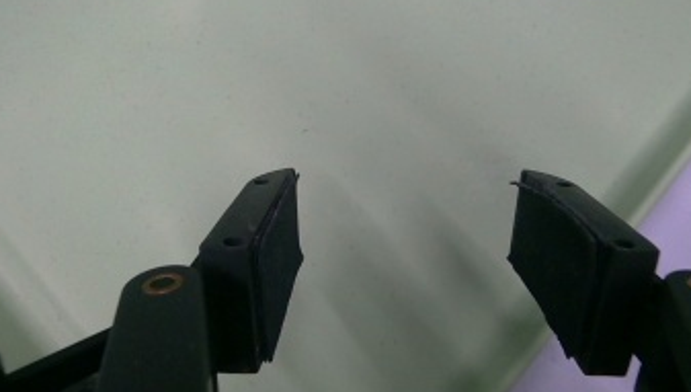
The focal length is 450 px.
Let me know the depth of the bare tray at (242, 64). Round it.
0.14 m
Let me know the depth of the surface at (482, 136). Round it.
0.13 m
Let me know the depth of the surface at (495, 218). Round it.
0.13 m
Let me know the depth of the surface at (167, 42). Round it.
0.15 m
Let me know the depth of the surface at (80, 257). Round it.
0.13 m
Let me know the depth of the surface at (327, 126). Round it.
0.14 m
